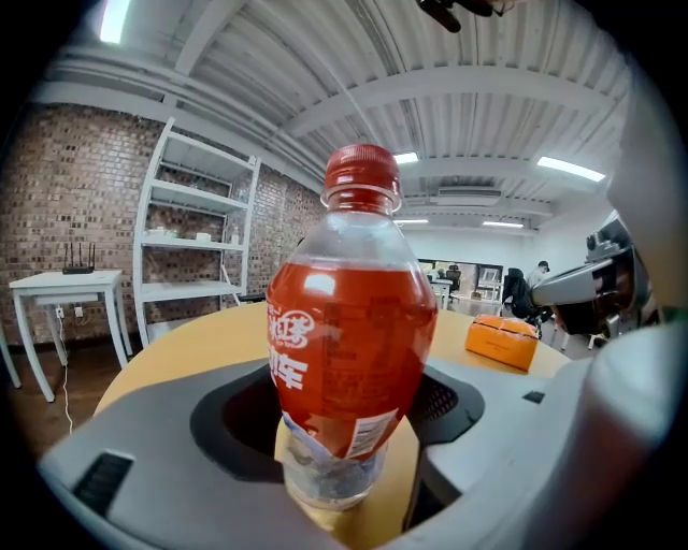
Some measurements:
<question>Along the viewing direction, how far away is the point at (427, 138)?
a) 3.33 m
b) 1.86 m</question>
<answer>b)</answer>
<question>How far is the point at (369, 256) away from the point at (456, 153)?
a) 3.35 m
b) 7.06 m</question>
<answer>a)</answer>
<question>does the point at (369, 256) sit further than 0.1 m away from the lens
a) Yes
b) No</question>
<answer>b)</answer>
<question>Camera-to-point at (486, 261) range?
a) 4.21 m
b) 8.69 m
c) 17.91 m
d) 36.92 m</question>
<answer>a)</answer>
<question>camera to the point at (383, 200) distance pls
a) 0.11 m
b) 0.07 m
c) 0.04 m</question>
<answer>b)</answer>
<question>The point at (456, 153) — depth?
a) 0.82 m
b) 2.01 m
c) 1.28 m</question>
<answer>b)</answer>
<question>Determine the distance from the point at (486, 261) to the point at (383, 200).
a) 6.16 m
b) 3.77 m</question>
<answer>a)</answer>
